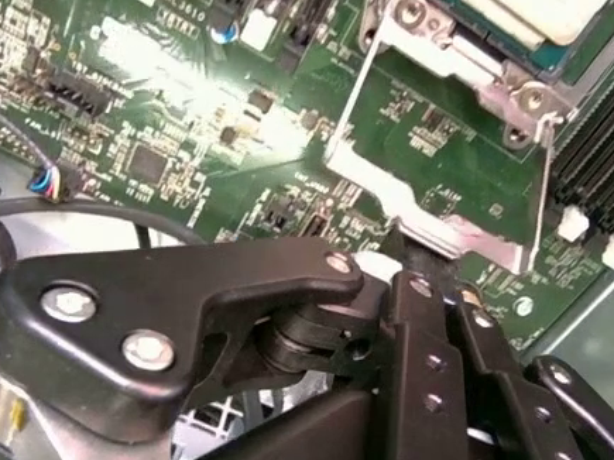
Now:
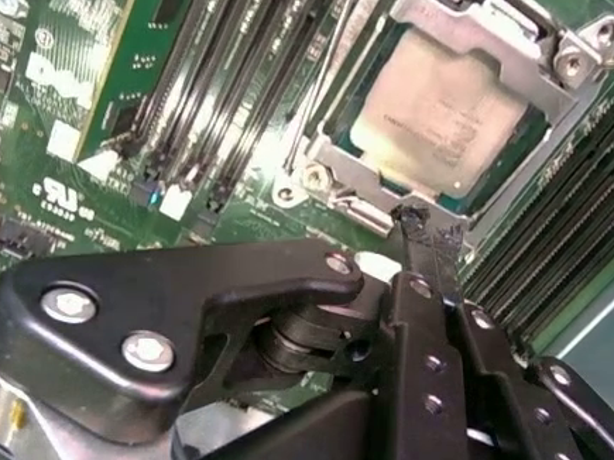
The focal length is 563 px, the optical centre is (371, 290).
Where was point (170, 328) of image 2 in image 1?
on the gripper
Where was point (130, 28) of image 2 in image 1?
out of view
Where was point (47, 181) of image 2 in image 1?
[106, 22]
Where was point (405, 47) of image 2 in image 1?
out of view
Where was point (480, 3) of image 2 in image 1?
out of view
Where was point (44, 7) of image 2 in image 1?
out of view
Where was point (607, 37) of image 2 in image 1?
out of view
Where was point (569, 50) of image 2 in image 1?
out of view
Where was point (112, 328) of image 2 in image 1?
on the gripper
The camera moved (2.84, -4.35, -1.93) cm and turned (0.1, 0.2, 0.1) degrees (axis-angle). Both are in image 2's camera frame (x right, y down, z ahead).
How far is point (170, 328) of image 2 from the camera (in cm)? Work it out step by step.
Same point in image 1: it moves with the camera, so can't triangulate
Depth: about 7.6 cm
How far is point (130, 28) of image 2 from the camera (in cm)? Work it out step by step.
Same point in image 1: out of view, so can't triangulate
Depth: about 13.2 cm
